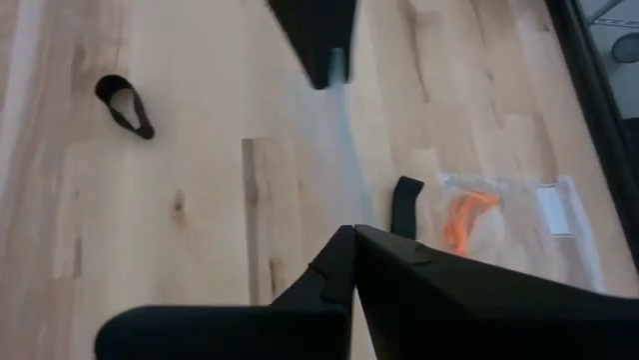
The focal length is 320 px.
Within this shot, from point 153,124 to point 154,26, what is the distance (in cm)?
9.6

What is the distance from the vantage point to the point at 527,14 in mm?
372

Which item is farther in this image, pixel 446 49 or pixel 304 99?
pixel 446 49

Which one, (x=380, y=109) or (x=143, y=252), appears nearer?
(x=143, y=252)

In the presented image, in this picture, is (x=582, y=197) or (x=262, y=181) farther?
(x=582, y=197)

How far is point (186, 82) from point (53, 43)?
0.366ft

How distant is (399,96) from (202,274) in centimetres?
23.4

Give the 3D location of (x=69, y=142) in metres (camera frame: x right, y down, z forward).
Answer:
(-0.196, -0.031, 0.249)

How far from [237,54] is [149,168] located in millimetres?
127

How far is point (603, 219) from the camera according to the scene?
0.314 meters

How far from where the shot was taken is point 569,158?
12.85 inches

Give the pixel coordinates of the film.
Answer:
[343, 140]

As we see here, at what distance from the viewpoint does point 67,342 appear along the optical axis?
215mm

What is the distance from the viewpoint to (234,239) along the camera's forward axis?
0.251 meters

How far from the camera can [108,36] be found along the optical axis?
278 mm

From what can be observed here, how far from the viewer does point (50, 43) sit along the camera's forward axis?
0.877ft

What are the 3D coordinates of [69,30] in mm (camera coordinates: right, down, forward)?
(-215, -129, 273)

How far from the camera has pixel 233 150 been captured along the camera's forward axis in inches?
10.61
